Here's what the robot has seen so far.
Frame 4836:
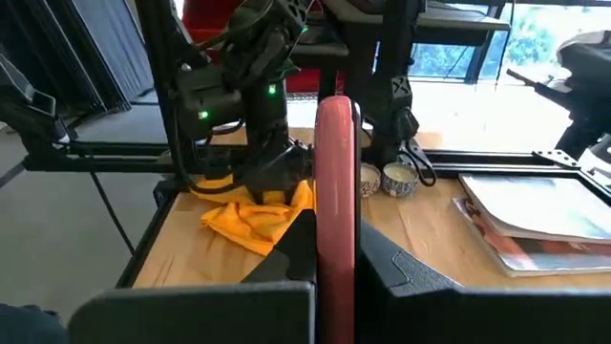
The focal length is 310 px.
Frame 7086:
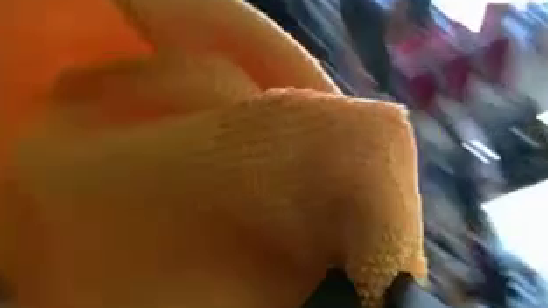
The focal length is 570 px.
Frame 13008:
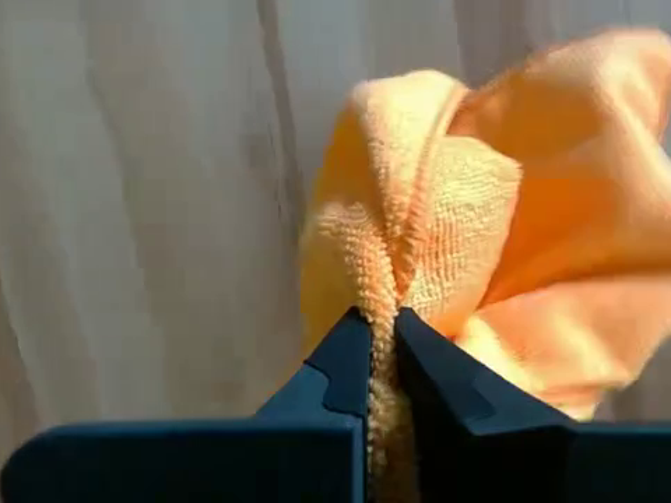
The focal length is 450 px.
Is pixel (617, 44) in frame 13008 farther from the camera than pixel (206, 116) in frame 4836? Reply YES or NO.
NO
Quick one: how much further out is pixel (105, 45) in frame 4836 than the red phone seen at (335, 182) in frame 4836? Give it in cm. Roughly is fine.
212cm
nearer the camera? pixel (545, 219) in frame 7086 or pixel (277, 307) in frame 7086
pixel (277, 307) in frame 7086
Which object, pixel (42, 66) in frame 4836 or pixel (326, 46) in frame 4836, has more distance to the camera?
pixel (42, 66) in frame 4836
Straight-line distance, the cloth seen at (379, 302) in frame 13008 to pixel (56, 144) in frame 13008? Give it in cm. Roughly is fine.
22cm
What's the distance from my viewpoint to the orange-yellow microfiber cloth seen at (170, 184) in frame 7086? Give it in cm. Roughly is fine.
12cm
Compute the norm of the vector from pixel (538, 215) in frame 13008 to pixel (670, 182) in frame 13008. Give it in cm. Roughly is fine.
4cm
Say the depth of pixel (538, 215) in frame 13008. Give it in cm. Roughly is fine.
15cm
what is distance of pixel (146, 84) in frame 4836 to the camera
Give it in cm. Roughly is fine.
264cm
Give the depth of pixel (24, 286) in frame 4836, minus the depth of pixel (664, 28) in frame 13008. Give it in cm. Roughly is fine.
94cm
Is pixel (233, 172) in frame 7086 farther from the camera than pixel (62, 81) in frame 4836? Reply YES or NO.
NO
